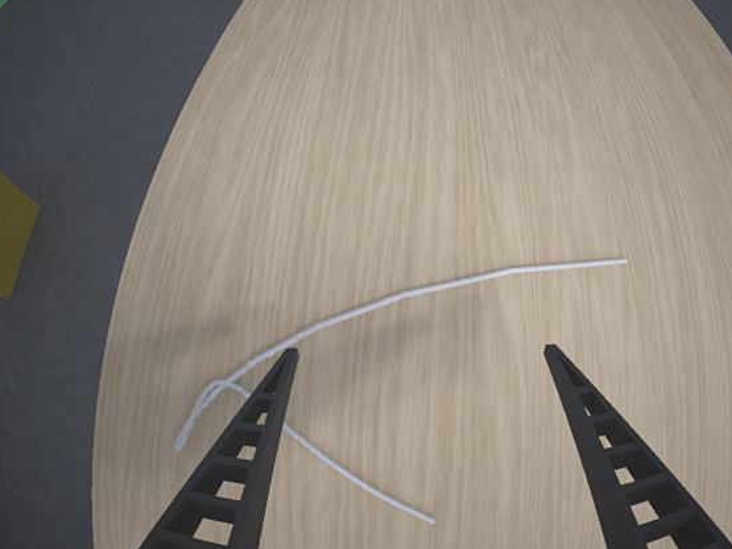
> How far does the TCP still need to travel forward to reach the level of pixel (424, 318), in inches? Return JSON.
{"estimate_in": 1.4}
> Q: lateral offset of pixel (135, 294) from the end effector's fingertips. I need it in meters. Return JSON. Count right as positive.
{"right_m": -0.150}
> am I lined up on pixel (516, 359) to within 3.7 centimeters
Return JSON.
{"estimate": false}
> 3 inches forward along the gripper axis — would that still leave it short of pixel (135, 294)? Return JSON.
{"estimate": false}
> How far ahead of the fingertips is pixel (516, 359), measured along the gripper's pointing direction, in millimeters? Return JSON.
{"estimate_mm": 21}
